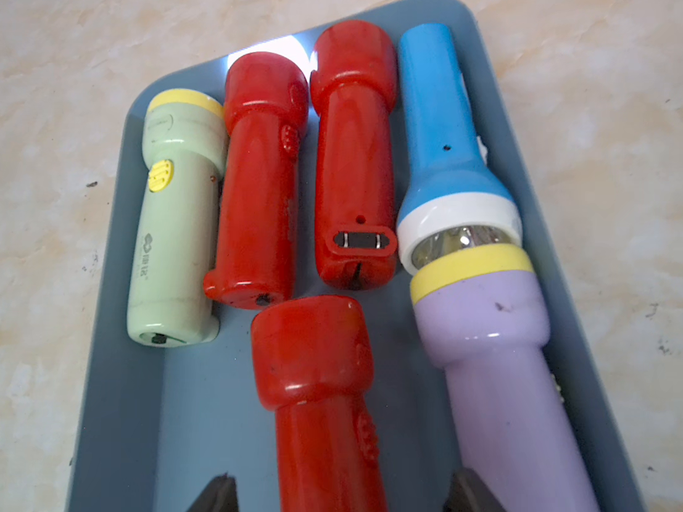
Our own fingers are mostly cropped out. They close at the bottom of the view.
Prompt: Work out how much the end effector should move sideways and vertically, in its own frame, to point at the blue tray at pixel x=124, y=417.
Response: 97 millimetres to the left and 50 millimetres down

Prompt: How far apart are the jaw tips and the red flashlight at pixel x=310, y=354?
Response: About 59 millimetres

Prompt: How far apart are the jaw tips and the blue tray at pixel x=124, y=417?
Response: About 130 millimetres

